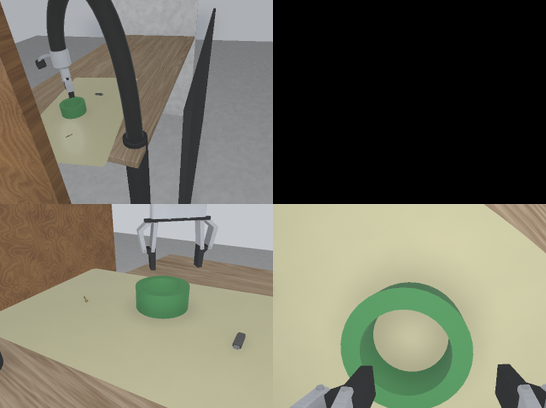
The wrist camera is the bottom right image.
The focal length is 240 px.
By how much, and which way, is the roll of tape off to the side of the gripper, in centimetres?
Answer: left by 3.6 cm
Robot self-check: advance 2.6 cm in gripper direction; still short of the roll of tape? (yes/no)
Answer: yes
